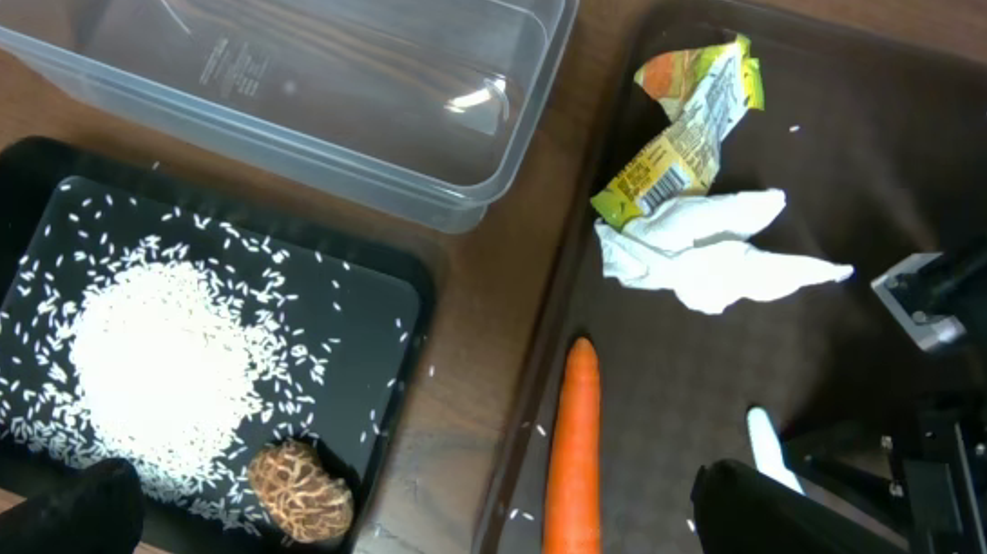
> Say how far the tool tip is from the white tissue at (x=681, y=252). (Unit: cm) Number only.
27.8
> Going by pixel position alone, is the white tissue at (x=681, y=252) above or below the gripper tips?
above
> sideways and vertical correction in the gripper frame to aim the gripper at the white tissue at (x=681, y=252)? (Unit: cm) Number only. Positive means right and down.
[14.4, 5.6]
